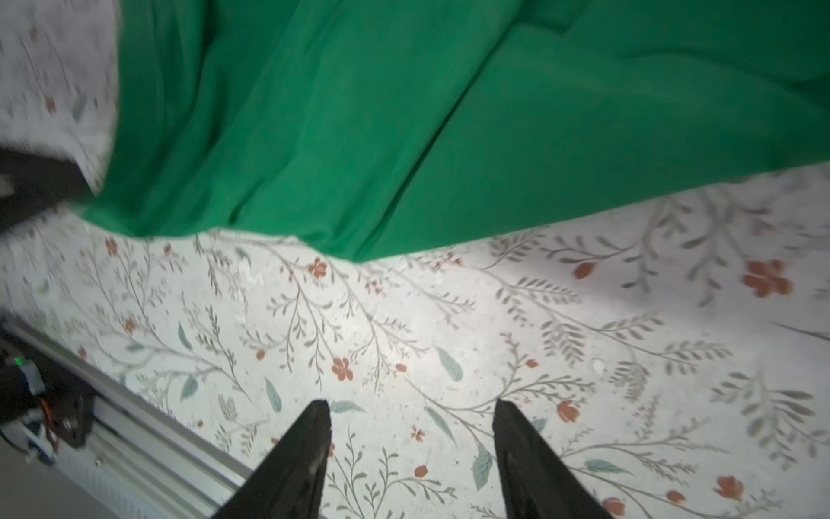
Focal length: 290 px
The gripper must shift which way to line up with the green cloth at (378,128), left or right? My answer: left.
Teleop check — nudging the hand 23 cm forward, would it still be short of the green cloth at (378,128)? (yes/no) No.
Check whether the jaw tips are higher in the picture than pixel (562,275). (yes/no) No.
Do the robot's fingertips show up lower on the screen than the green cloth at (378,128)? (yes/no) Yes.
